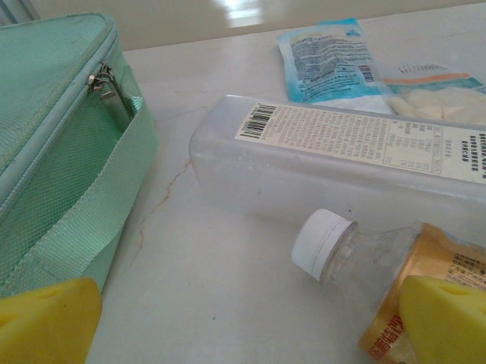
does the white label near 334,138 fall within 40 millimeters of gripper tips No
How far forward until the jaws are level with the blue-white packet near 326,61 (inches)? 9.0
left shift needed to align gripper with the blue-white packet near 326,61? No
